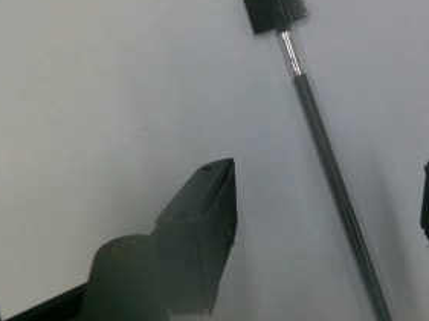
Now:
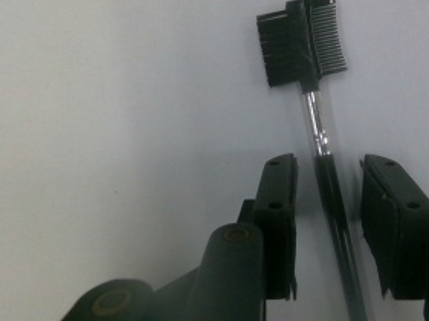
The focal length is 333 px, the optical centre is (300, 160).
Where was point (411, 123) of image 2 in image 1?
[362, 47]
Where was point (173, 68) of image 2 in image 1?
[181, 31]
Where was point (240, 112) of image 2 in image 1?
[234, 56]
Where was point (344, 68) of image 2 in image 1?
[308, 14]
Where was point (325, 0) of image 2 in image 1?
out of view
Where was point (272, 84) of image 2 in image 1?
[256, 32]
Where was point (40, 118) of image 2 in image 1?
[81, 81]
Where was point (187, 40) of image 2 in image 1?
[190, 10]
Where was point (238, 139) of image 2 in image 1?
[235, 77]
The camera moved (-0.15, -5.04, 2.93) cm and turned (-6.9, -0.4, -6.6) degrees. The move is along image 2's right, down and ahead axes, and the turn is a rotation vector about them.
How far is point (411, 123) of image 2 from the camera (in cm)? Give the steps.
In image 1: (362, 47)
Lens distortion: small
Without the rotation = (362, 47) rotated by (6.9, 0.4, 6.6) degrees = (383, 9)
Disparity in y = 9 - 123 = -114 px
Pixels from centre = 9 - 160 = -151 px
Depth = (focal length * move down - pixels from centre * move ahead) / disparity = (333 * (-5.04) - (-151) * 2.93) / (-114) = (-1678.32 - (-442.43)) / (-114) = -1235.89 / (-114) = 10.8 cm
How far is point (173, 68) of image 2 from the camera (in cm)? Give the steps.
In image 1: (181, 31)
Lens distortion: small
Without the rotation = (181, 31) rotated by (6.9, 0.4, 6.6) degrees = (196, -31)
Disparity in y = -31 - 68 = -99 px
Pixels from centre = -31 - 160 = -191 px
Depth = (focal length * move down - pixels from centre * move ahead) / disparity = (333 * (-5.04) - (-191) * 2.93) / (-99) = (-1678.32 - (-559.63)) / (-99) = -1118.69 / (-99) = 11.3 cm
